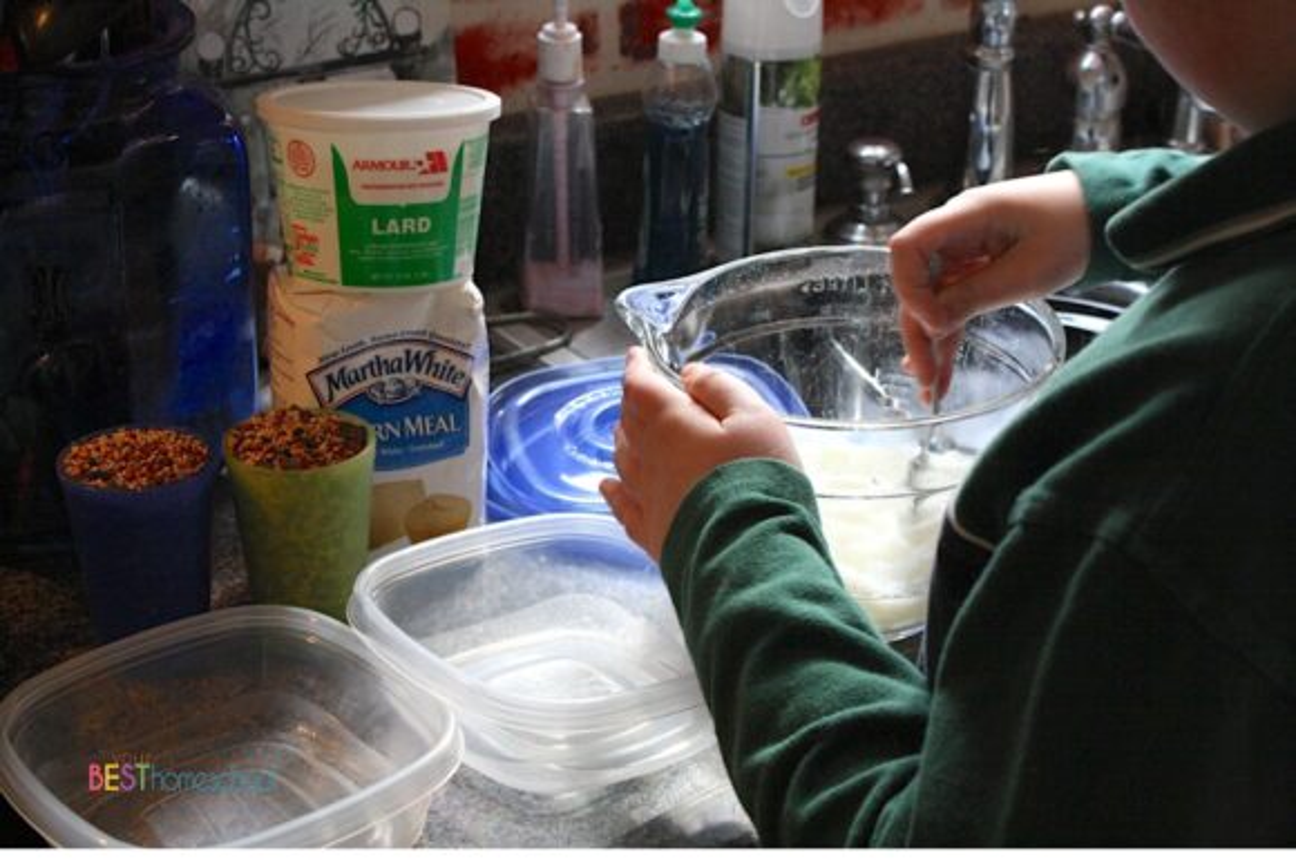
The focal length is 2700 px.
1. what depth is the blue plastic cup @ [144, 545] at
It's roughly 134.1 centimetres from the lens.
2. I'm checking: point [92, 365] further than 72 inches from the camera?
Nope
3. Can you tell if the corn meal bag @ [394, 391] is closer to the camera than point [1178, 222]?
Nope
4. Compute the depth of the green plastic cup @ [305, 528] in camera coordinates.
I'd estimate 136.3 centimetres.
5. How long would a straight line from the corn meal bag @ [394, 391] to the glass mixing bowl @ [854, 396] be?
Best guess: 31.1 centimetres.
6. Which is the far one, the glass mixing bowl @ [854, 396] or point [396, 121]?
The glass mixing bowl @ [854, 396] is further away.
